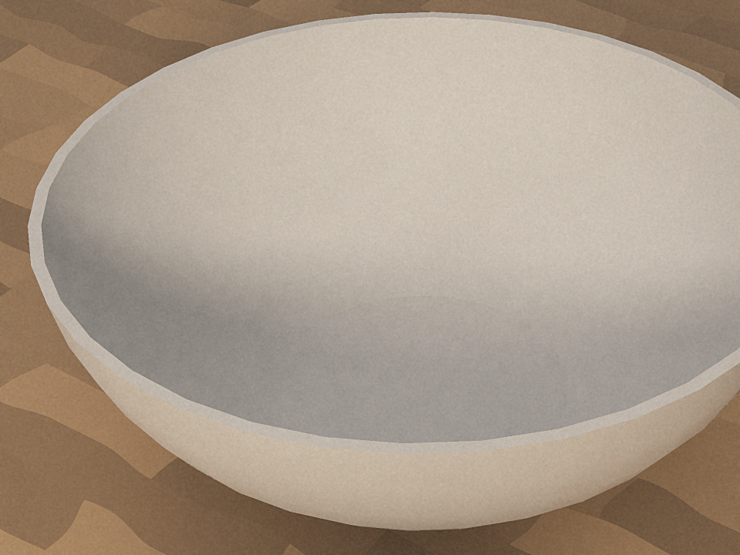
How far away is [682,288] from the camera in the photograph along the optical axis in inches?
17.35

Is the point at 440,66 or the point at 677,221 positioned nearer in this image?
the point at 677,221

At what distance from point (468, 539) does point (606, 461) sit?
6.1 cm

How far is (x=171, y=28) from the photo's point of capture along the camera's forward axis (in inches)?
23.71

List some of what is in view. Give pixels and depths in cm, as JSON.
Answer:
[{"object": "bowl", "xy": [405, 264], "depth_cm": 47.8}]

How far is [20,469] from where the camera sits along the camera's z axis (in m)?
0.42

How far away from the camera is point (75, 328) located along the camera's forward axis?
37.0cm

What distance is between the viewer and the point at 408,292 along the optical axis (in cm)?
47.1

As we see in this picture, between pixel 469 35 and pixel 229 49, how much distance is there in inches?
2.55

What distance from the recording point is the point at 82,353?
369 millimetres

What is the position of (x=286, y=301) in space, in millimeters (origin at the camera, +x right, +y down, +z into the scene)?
(-22, 6, 466)

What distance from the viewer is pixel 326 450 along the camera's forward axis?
1.110 ft

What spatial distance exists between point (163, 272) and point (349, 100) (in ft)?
0.24

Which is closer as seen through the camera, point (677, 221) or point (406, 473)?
point (406, 473)

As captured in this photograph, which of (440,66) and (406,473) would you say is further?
(440,66)

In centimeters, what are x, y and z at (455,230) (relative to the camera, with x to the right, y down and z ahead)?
(2.3, -1.3, 48.0)

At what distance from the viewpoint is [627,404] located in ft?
1.40

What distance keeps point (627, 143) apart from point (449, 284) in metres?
0.06
